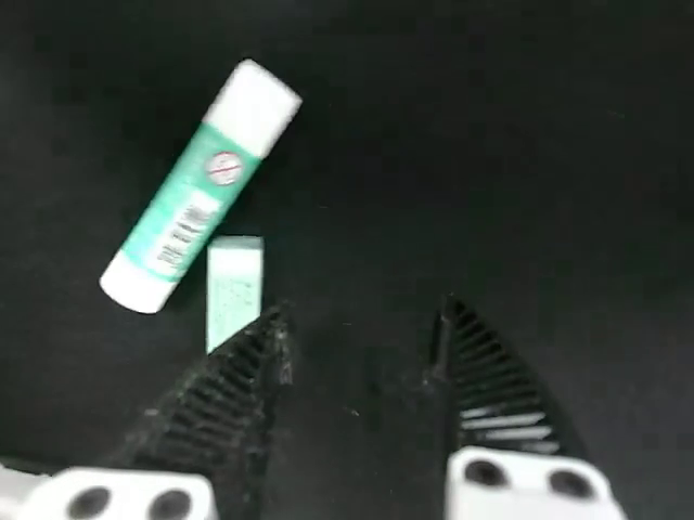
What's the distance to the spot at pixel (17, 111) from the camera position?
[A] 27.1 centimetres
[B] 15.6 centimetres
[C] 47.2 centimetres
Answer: B
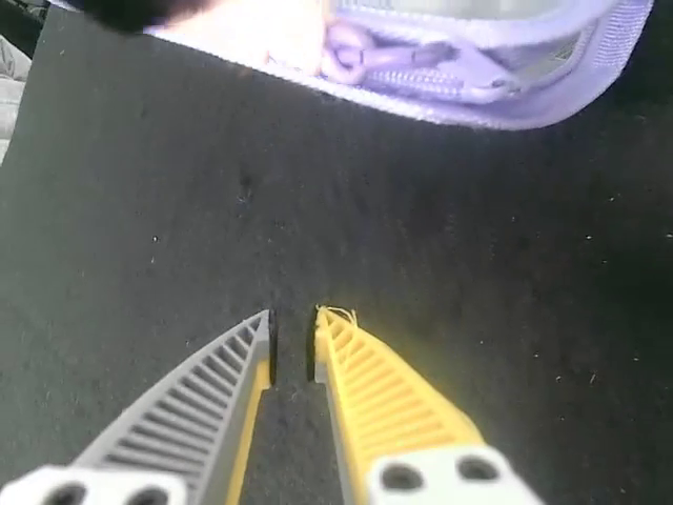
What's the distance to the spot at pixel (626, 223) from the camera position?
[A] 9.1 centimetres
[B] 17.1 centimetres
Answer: B
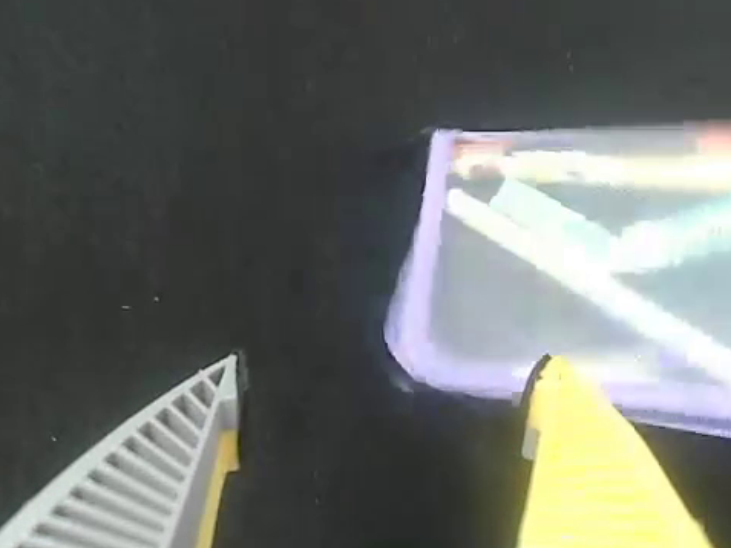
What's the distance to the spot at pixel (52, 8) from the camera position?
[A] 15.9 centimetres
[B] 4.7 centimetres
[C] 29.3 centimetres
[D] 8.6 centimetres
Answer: C
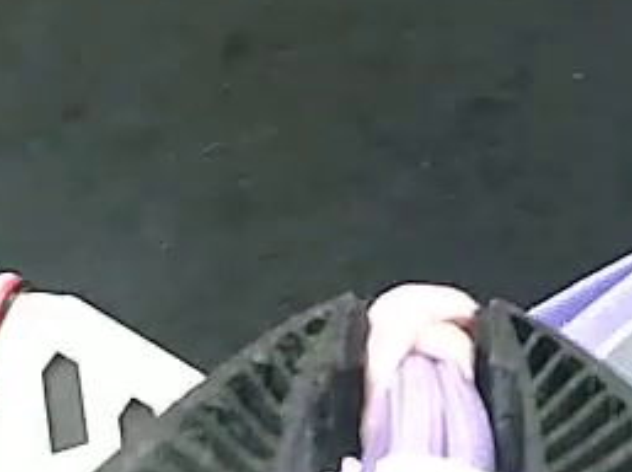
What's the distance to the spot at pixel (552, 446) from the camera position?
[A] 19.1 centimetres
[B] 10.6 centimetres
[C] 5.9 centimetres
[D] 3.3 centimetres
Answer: B
